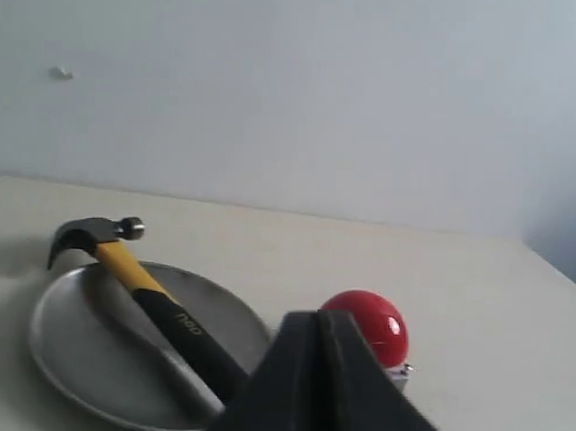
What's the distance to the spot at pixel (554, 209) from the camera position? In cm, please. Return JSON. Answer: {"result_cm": 111.5}
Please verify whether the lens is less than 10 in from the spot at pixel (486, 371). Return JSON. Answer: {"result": false}
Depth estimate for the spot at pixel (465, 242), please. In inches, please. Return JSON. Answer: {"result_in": 39.3}
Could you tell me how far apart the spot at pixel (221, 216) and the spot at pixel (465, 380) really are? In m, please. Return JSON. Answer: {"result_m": 0.352}
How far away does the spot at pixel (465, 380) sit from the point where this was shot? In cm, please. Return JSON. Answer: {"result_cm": 61.2}
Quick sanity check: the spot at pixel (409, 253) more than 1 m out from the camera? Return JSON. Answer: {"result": false}
